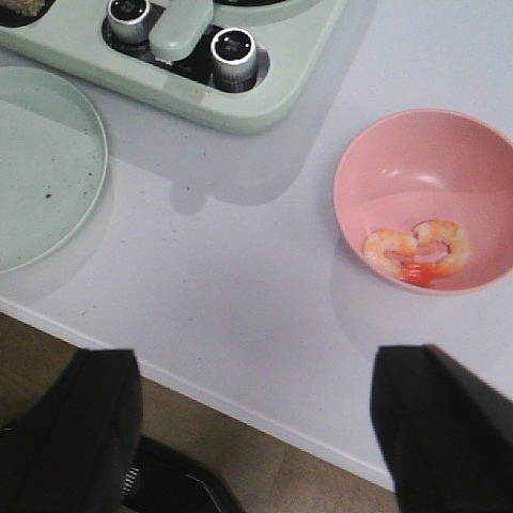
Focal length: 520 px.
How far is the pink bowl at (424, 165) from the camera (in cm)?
36.4
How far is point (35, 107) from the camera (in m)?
0.45
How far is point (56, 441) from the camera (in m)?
0.08
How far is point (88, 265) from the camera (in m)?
0.40
